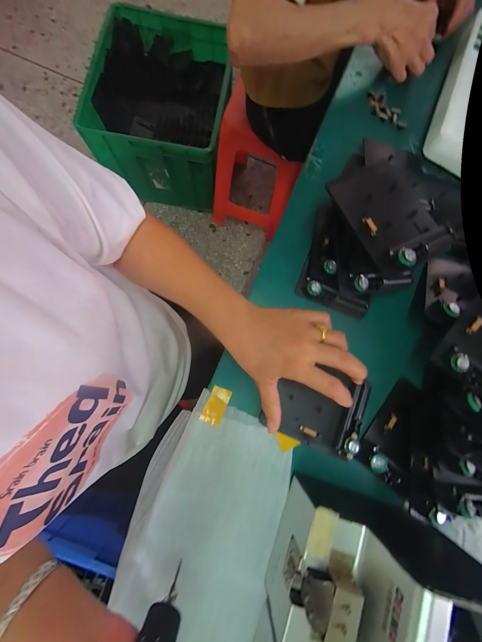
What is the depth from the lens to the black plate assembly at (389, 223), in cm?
28.2
